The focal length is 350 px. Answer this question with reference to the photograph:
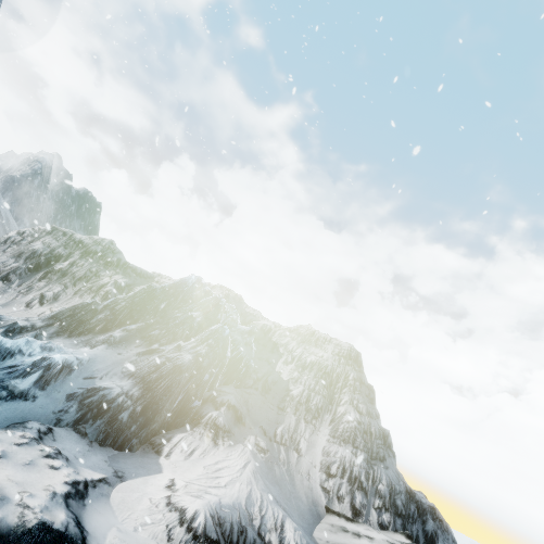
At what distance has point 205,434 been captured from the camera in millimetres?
8494

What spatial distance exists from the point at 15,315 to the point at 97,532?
10343 millimetres

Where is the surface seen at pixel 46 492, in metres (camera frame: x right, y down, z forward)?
(-3.24, 3.16, 4.55)

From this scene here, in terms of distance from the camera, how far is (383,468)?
10407mm

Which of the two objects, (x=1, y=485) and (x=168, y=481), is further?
(x=168, y=481)

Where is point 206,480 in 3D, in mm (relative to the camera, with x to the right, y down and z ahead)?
(-1388, 4412, 6921)

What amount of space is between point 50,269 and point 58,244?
1648 millimetres

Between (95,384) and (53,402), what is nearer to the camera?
(53,402)

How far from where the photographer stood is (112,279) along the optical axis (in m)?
15.4

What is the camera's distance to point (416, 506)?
10462mm

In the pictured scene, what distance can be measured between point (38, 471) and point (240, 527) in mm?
3549

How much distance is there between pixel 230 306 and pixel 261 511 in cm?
894

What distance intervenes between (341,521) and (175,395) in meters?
5.19

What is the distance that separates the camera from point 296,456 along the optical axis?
9731 millimetres

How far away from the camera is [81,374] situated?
8.21 meters

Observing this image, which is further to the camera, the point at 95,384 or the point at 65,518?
the point at 95,384

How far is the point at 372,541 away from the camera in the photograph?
7466 millimetres

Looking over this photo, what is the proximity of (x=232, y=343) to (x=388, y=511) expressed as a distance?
22.1 feet

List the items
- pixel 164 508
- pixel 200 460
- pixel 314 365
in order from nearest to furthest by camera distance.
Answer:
pixel 164 508, pixel 200 460, pixel 314 365

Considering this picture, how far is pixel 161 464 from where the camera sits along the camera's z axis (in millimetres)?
7187

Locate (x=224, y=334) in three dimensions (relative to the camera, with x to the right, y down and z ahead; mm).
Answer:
(-1637, 2155, 11428)

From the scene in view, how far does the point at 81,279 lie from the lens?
1466 cm

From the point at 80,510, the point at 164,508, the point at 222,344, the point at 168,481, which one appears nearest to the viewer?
the point at 80,510
